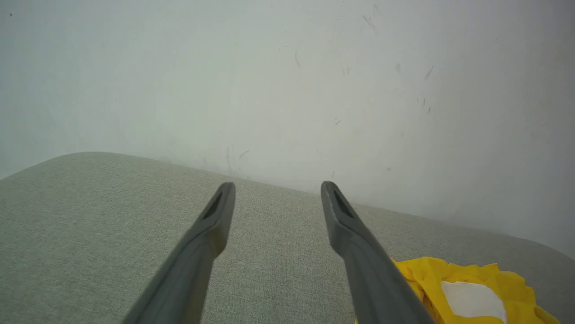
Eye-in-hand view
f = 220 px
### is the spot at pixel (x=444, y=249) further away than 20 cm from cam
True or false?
True

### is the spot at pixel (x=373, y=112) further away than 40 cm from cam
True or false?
True

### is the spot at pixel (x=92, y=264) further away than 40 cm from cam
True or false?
False

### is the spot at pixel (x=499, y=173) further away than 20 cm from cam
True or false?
True

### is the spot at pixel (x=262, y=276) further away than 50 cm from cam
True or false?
False

